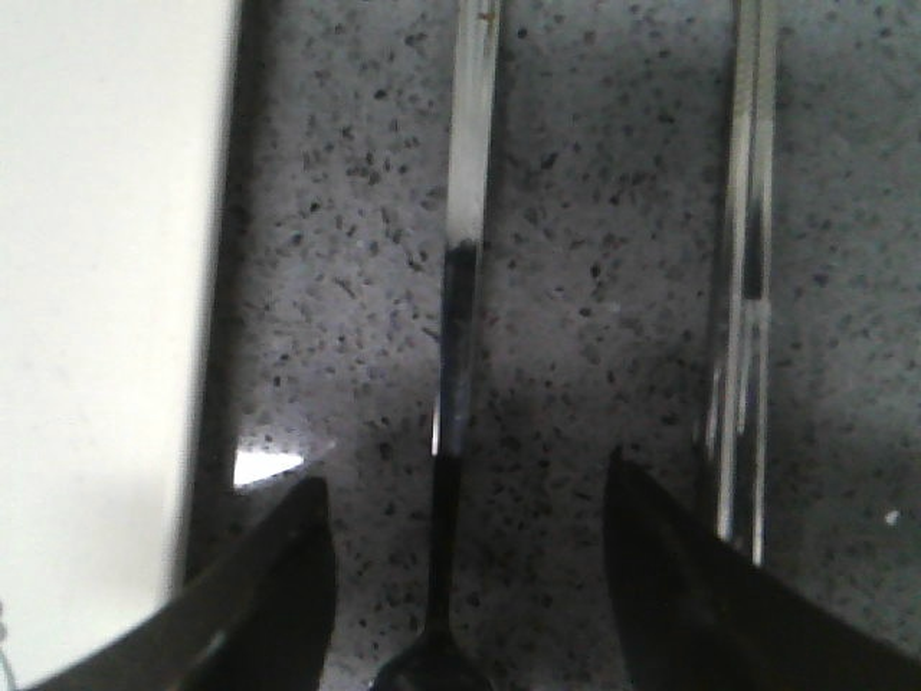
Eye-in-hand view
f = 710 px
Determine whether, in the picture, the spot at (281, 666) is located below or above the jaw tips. Below
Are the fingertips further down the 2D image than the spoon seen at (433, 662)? No
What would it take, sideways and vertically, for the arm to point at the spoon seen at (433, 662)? Left by 0.7 cm, down by 3.0 cm
